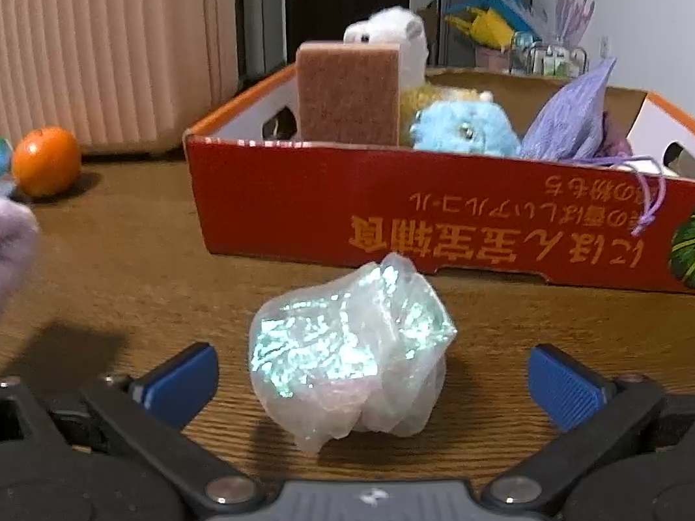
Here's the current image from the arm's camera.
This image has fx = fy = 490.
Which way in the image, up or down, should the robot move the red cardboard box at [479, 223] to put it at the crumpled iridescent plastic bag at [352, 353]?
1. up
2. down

2

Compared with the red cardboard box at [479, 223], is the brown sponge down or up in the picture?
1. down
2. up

2

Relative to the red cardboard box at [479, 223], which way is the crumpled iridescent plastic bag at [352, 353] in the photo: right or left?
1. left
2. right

1

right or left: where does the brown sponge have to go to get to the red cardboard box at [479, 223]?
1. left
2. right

2

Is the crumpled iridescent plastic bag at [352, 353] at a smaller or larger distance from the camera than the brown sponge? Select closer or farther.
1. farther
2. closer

2

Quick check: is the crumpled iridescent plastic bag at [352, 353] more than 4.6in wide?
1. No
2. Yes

1

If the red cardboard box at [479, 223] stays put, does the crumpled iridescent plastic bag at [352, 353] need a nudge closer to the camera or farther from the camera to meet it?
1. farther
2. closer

1

